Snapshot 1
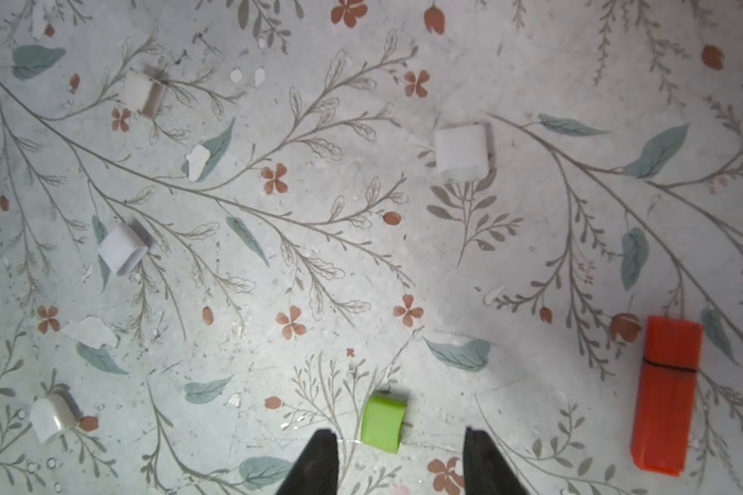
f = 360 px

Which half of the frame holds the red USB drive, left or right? right
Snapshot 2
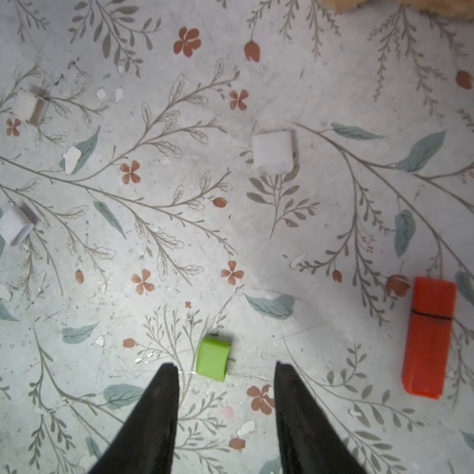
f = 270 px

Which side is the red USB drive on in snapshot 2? right
